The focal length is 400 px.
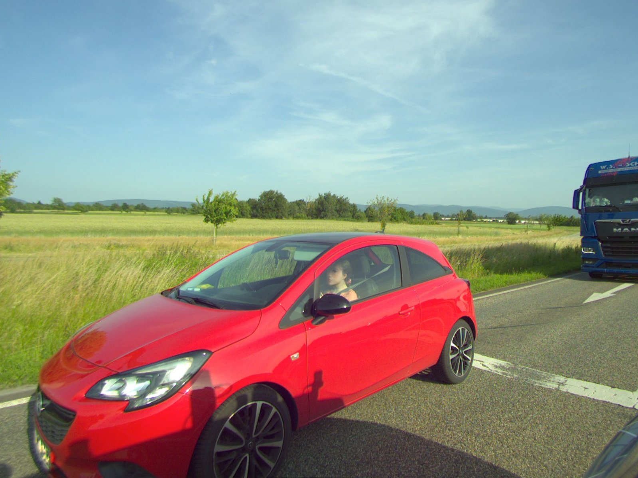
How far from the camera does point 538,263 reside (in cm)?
1783

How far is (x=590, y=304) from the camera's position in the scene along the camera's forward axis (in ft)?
26.4

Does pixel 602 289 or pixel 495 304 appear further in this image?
pixel 602 289

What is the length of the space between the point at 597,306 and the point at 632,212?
5868 mm

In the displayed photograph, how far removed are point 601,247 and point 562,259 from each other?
7.39 meters

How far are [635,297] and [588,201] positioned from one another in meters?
4.88

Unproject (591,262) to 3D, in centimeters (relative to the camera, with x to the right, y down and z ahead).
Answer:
(856, 71, 1255)

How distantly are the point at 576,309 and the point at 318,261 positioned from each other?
6876 mm

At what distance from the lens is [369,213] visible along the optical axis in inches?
1528

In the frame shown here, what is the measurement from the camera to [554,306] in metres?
7.87

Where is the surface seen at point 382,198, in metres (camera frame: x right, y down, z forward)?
(5.99, -3.75, 37.86)

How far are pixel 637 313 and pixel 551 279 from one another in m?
4.97

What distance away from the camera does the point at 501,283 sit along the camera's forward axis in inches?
437

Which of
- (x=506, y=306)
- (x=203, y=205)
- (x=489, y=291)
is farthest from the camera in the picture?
(x=203, y=205)

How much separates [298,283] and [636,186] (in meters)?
14.2

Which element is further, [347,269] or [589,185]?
[589,185]

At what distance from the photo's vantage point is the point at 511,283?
11357 mm

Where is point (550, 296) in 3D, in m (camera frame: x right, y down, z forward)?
(5.41, 1.28, 9.34)

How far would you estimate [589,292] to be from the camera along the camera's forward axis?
966cm

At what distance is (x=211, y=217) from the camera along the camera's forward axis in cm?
2915

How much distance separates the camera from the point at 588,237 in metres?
12.6

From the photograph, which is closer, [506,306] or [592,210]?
[506,306]

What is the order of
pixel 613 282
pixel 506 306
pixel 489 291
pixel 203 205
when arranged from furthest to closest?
pixel 203 205 > pixel 613 282 > pixel 489 291 > pixel 506 306
